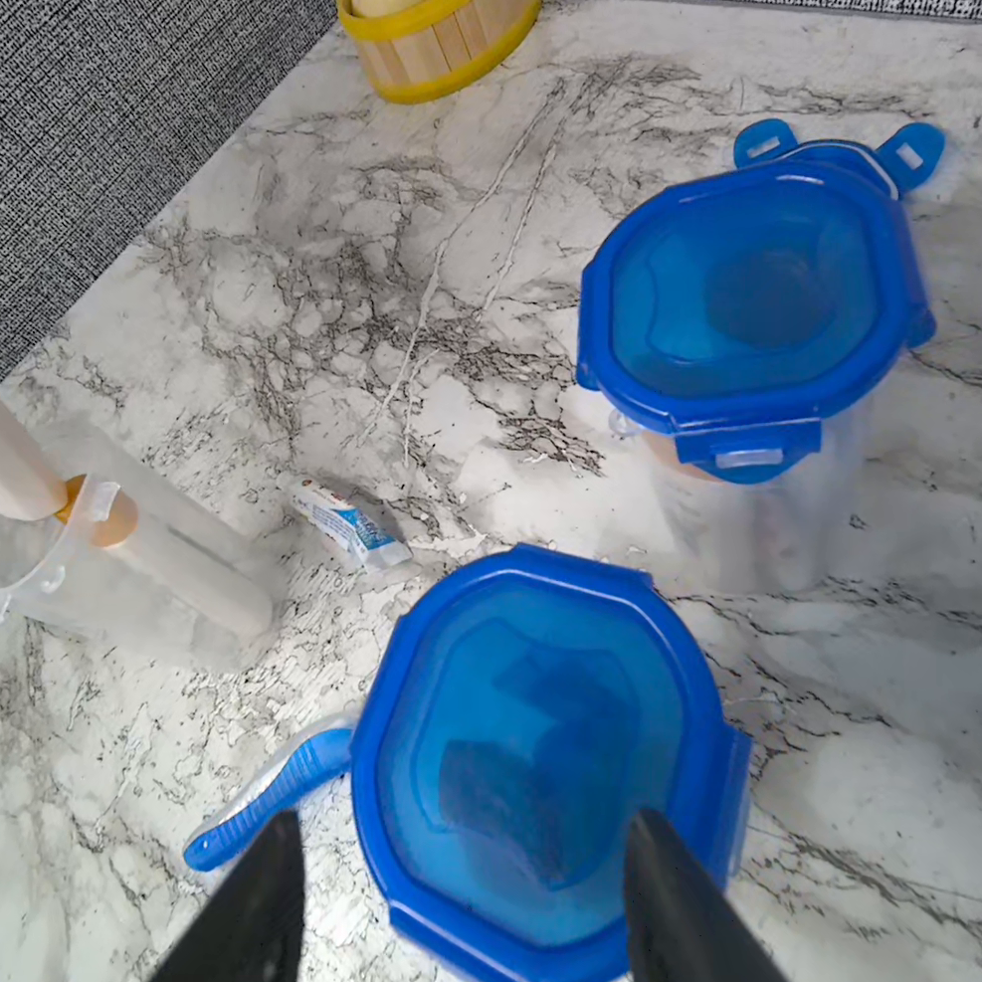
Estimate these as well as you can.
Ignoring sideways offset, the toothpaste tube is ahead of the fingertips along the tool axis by 27cm.
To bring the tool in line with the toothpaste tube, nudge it left.
